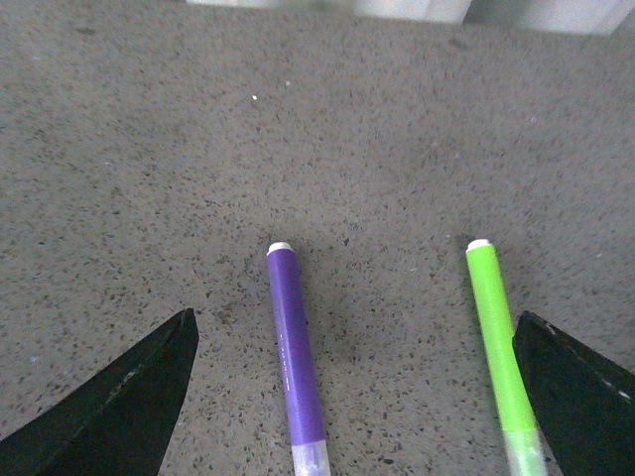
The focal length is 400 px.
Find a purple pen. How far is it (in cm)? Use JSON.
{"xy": [294, 351], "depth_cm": 18.4}
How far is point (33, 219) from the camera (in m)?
0.219
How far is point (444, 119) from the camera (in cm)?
27.4
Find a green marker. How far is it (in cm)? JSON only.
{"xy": [497, 311], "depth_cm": 20.0}
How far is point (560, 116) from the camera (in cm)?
28.4
